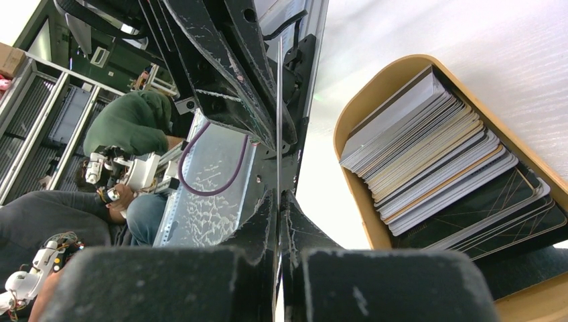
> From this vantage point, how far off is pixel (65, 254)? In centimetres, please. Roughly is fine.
About 85 cm from the camera.
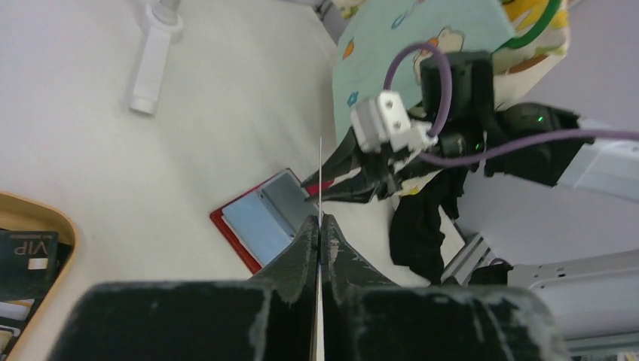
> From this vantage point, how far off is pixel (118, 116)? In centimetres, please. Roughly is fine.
About 39 cm from the camera.
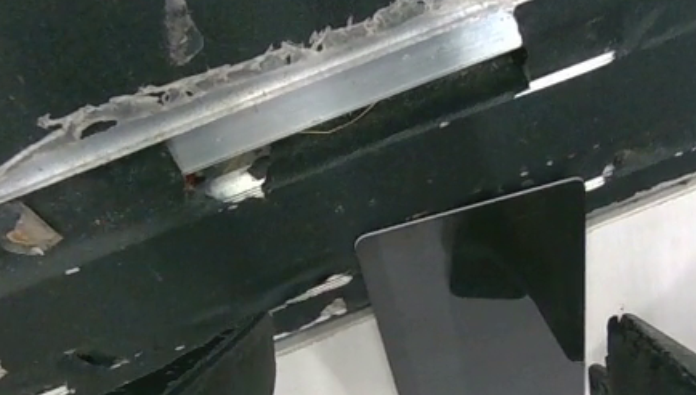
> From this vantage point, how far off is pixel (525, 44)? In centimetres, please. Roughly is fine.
About 13 cm from the camera.
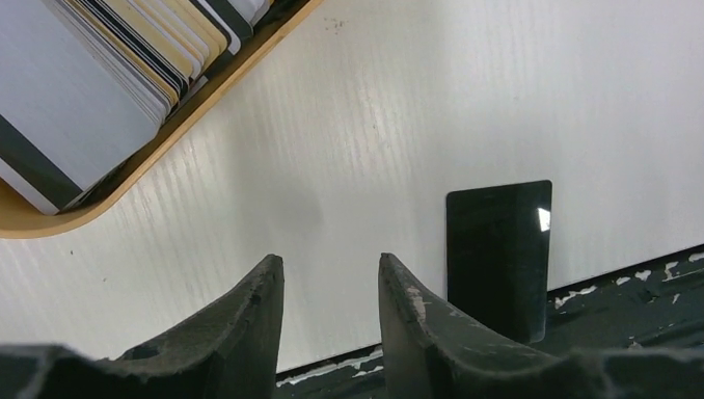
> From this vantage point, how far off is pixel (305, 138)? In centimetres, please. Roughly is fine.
About 18 cm from the camera.
